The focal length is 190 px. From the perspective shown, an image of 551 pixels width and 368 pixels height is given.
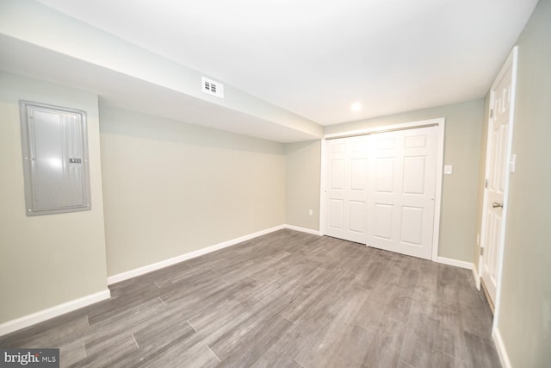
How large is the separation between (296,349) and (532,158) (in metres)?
1.99

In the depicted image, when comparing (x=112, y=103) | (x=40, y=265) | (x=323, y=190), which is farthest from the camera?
(x=323, y=190)

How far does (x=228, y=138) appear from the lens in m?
3.50

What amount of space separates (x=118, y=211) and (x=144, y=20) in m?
2.05

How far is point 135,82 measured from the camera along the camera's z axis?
5.54 feet

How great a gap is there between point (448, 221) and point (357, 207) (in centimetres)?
131

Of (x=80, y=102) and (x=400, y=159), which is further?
(x=400, y=159)

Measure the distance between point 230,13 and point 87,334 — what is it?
2.71 m

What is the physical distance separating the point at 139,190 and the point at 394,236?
13.0 feet

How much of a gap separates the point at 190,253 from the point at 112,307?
45.2 inches

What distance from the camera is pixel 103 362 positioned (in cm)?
134

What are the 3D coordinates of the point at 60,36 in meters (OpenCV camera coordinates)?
(-1.45, -0.99, 1.29)

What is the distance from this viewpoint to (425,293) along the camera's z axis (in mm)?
2141

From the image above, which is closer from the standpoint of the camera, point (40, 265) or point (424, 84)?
point (40, 265)

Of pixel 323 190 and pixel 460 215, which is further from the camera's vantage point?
pixel 323 190

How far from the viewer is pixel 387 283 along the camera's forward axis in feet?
7.66

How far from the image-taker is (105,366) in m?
1.31

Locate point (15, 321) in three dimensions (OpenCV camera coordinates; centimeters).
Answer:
(-216, 114, 159)

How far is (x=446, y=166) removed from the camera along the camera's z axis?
9.25ft

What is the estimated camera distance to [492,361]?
1.35 metres

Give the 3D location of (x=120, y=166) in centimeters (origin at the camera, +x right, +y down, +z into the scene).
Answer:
(-191, -21, 236)

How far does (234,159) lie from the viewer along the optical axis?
3.62 metres

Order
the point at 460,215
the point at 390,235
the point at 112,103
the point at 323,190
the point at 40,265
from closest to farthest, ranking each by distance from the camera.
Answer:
the point at 40,265, the point at 112,103, the point at 460,215, the point at 390,235, the point at 323,190
